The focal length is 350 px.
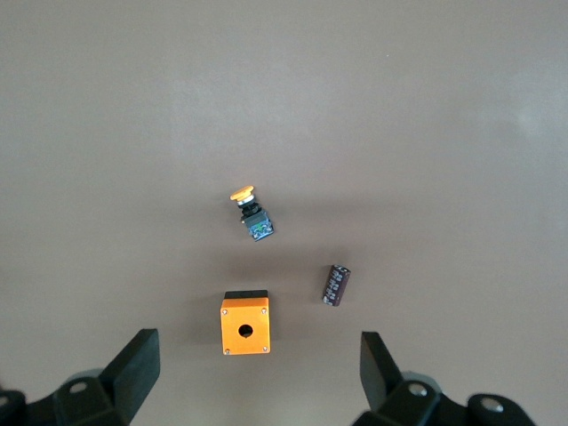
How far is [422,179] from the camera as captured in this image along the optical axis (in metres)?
0.55

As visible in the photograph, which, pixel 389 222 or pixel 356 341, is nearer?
pixel 389 222

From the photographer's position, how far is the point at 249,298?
550mm

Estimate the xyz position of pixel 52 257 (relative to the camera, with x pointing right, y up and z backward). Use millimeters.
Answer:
(-368, -71, -543)

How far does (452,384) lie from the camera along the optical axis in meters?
0.63

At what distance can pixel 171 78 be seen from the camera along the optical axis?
1.651 ft

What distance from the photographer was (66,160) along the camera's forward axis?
1.694 feet

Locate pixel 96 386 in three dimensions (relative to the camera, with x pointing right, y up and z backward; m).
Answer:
(-0.061, -0.056, -0.110)

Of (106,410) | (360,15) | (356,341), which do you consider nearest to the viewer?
(106,410)

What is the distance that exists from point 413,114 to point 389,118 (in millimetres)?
39

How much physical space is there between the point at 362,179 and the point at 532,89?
30.3cm

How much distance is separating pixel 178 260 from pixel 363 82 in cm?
40.1

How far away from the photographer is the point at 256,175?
21.15 inches

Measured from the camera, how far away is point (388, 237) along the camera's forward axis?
568 mm

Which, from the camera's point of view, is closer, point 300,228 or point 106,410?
point 106,410

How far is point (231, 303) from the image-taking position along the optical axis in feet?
1.73

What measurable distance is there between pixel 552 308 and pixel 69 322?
0.84 m

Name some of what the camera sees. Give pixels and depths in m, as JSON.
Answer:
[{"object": "small black cylinder", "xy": [335, 285], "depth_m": 0.551}]
